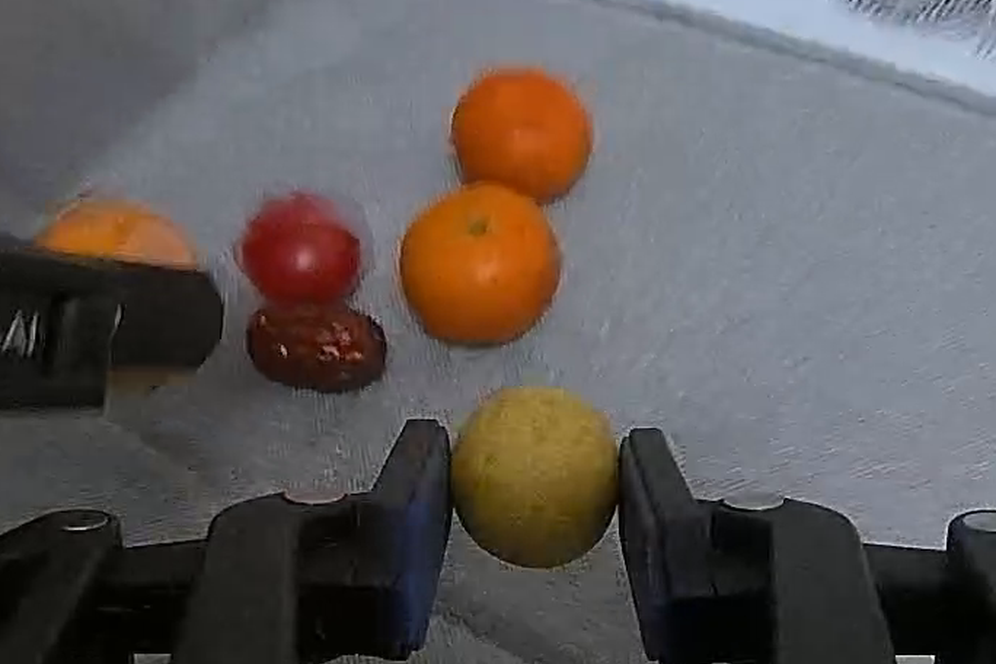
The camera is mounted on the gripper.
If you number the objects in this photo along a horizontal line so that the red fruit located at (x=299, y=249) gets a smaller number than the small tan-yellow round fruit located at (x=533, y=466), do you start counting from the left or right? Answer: left
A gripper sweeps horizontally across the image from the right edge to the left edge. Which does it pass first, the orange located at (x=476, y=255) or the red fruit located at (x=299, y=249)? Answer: the orange
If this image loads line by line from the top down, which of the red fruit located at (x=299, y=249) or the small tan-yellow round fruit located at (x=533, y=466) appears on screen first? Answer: the red fruit
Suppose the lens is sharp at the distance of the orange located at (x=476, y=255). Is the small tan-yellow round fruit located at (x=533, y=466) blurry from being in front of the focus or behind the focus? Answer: in front of the focus
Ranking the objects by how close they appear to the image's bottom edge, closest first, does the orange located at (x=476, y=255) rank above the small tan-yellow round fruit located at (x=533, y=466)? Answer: no
